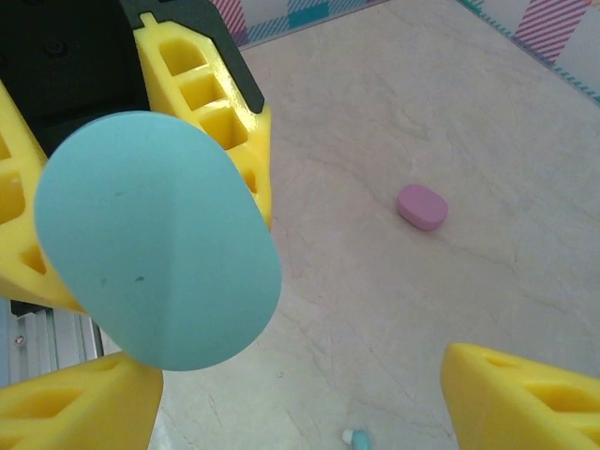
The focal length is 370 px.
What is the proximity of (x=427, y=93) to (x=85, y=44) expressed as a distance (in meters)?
0.53

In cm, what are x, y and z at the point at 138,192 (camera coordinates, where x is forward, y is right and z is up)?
(6.9, -3.0, 0.6)

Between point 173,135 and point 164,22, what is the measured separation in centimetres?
4.9

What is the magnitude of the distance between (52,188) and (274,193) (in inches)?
16.22

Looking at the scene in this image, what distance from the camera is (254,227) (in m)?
0.08

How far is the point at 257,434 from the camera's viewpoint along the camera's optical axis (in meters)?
0.34

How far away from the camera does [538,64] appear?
562mm

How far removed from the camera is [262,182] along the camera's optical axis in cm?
9.8

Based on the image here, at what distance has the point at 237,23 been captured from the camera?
68.1 cm

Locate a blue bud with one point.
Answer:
(356, 439)

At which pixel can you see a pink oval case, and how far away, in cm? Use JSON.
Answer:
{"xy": [422, 206], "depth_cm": 41.9}

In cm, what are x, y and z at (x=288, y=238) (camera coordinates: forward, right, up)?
(43.9, -0.9, -1.5)

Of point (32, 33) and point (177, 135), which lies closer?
point (177, 135)

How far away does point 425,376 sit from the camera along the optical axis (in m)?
0.35

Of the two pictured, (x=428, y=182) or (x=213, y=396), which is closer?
(x=213, y=396)

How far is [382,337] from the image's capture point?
372 millimetres

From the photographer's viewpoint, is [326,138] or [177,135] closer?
[177,135]

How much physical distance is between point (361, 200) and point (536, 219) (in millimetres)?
203

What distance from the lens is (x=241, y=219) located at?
79mm
